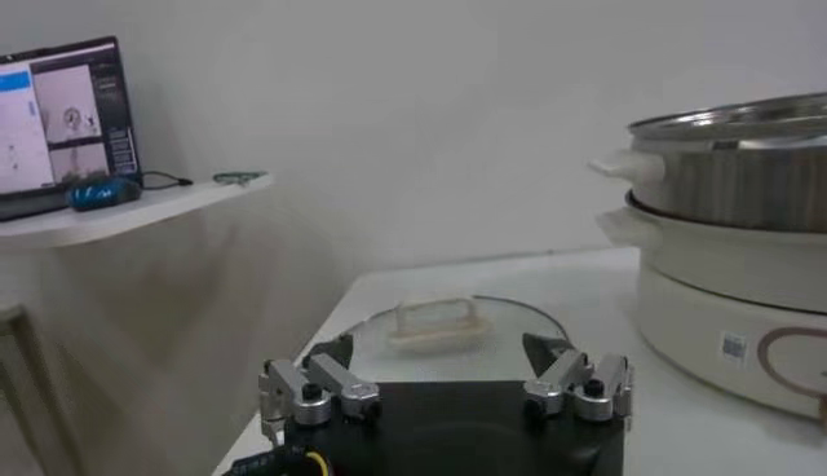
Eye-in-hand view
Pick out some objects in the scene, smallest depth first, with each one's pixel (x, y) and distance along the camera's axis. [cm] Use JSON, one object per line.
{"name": "white electric cooker", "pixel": [725, 211], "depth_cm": 30.6}
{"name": "blue computer mouse", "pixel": [98, 192], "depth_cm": 49.5}
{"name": "glass pot lid", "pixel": [476, 338], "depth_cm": 50.6}
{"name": "green cable", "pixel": [222, 177], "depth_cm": 59.7}
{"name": "laptop", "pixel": [66, 118], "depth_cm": 73.5}

